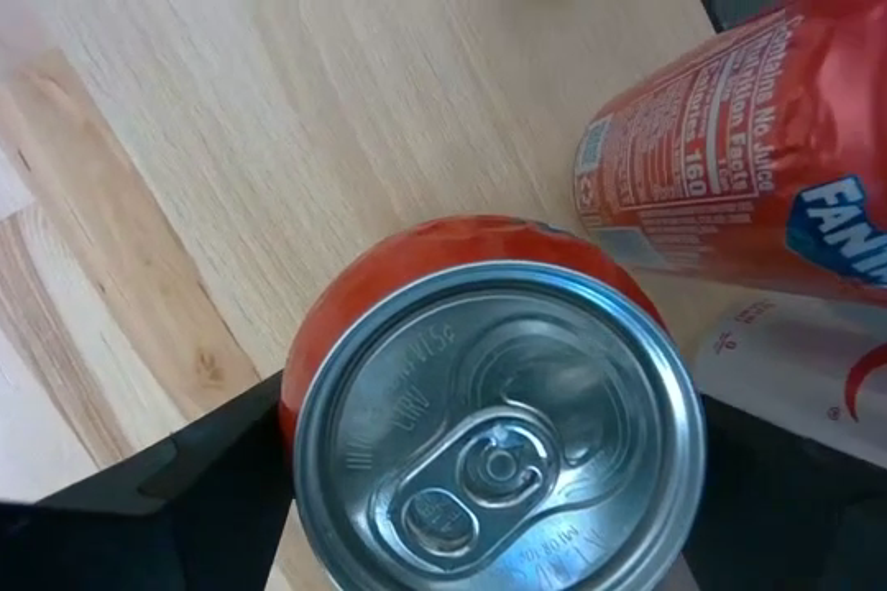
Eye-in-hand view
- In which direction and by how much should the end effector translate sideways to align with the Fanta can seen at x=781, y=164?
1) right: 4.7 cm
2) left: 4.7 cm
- 1
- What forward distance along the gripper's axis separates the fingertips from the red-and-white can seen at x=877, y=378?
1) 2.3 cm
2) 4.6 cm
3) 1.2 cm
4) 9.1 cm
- 3
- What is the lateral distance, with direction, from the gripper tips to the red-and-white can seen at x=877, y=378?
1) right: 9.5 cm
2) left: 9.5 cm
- 1
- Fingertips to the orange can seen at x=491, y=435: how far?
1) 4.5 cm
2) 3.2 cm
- 2
